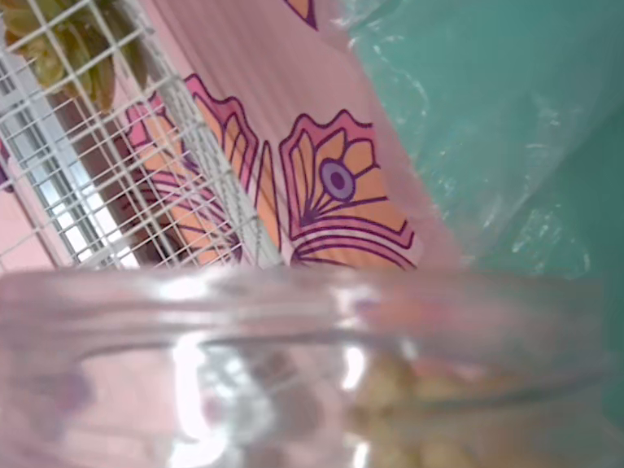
(1) Depth estimate for the spot at (611, 239), please. Reply in plain English.
Solution: Approximately 7.5 inches.
(2) Which is further off, the spot at (530, 128) or the spot at (82, 175)? Reply in plain English.
Solution: The spot at (82, 175) sits farther back.
(3) Of the spot at (469, 55) and the spot at (193, 129), is the latter farther from the camera? (yes/no)
Solution: Yes
(4) What is the distance between the camera and the spot at (386, 77)? Reply in plain English.
Solution: I'd say 7.9 inches.
(5) the spot at (464, 194) further than 3.1 inches from cam
(yes/no)
Solution: Yes
